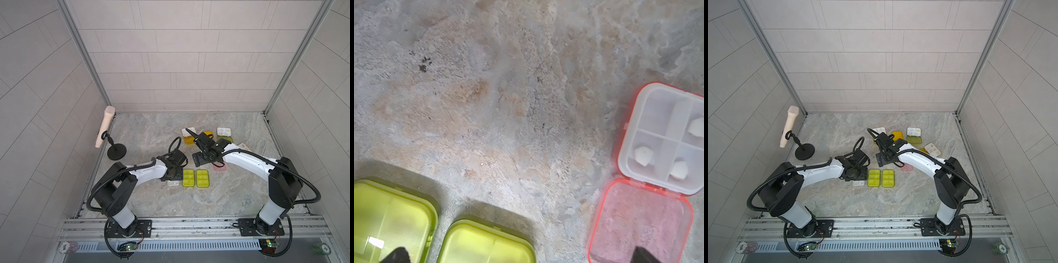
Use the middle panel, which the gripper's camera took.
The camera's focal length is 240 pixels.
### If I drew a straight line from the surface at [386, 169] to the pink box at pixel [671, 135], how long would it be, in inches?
Roughly 8.7 inches

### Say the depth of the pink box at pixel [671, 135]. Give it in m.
Roughly 0.185 meters

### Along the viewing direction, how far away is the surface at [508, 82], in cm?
Roughly 18.4 centimeters

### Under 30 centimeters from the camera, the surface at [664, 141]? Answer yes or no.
Yes

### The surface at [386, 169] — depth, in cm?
Roughly 18.1 centimeters

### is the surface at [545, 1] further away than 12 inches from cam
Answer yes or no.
No

